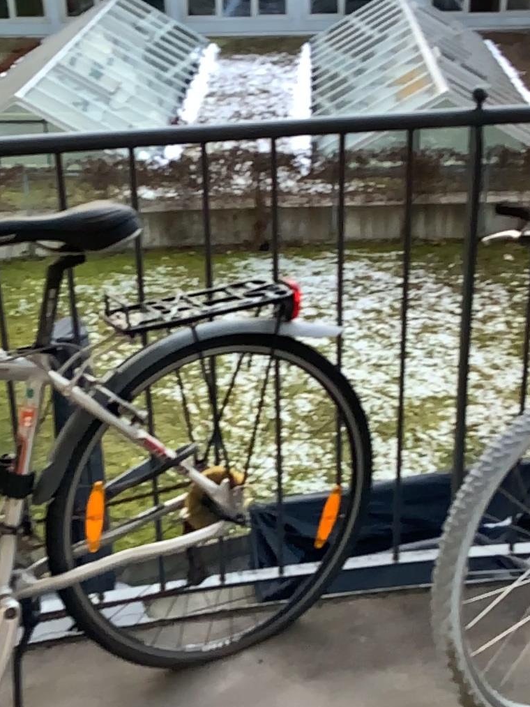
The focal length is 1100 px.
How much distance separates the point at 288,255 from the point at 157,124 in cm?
34

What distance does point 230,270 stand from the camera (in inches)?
81.8

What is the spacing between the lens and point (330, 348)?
212 cm

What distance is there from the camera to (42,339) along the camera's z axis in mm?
1874

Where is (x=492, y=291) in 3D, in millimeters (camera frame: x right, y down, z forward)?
(463, -126, 2242)

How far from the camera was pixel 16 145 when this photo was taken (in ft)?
6.04

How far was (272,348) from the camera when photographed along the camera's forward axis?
206 cm

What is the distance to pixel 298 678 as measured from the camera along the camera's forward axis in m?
2.13

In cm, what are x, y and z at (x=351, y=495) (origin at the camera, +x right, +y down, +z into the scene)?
(18, 29, 226)

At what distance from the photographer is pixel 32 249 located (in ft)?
6.14

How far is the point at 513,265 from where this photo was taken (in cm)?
225

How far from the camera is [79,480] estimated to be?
6.44ft

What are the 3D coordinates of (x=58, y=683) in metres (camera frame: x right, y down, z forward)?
(-0.40, 0.63, 2.13)

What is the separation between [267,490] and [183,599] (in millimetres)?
298
